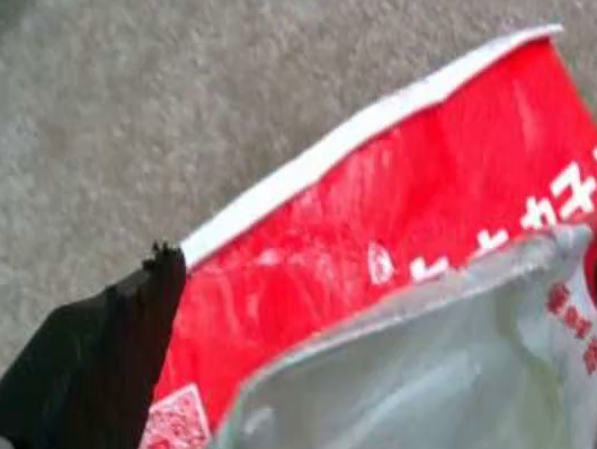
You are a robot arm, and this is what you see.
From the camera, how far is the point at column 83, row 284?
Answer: 186 mm
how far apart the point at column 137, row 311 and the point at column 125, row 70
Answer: 117 mm
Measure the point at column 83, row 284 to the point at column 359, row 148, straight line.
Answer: 97 mm
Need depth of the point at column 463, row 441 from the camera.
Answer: 132 mm
